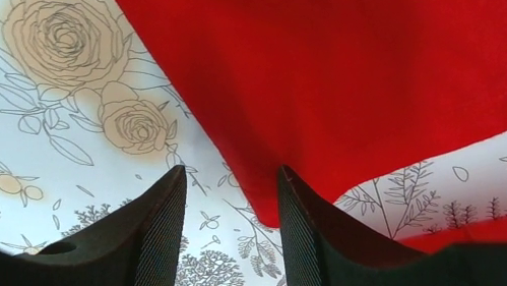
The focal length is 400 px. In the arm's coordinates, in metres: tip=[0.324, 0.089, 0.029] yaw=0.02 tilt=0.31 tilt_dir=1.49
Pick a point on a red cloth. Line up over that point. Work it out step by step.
Red cloth: at (352, 25)
Spot straight below the gripper: (229, 148)
Offset right in the picture ≈ 0.042 m
Offset up in the picture ≈ 0.050 m
Picture right, in the arm's axes = (cos(yaw), sin(yaw)) = (cos(0.02), sin(0.02)) = (1.000, 0.020)
Picture up, in the arm's axes = (-sin(yaw), cos(yaw)) = (-0.020, 1.000)
Move = offset right × picture right + offset up × picture up = 0.042 × (1.000, 0.020) + 0.050 × (-0.020, 1.000) = (0.041, 0.051) m
New position = tip + move = (0.324, 0.089) + (0.041, 0.051) = (0.365, 0.140) m
Distance to move = √(0.041² + 0.051²) = 0.065 m
Lined up already (within 0.02 m)? 0.065 ≥ 0.02, so no
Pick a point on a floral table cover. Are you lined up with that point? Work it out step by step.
Floral table cover: at (47, 117)
Spot straight below the gripper: (229, 148)
Offset right in the picture ≈ -0.072 m
Offset up in the picture ≈ 0.014 m
Picture right, in the arm's axes = (cos(yaw), sin(yaw)) = (cos(0.02), sin(0.02)) = (1.000, 0.020)
Picture up, in the arm's axes = (-sin(yaw), cos(yaw)) = (-0.020, 1.000)
Move = offset right × picture right + offset up × picture up = -0.072 × (1.000, 0.020) + 0.014 × (-0.020, 1.000) = (-0.072, 0.013) m
New position = tip + move = (0.324, 0.089) + (-0.072, 0.013) = (0.252, 0.102) m
Distance to move = √((-0.072)² + 0.013²) = 0.073 m
Lined up (within 0.02 m)? 0.073 ≥ 0.02, so no
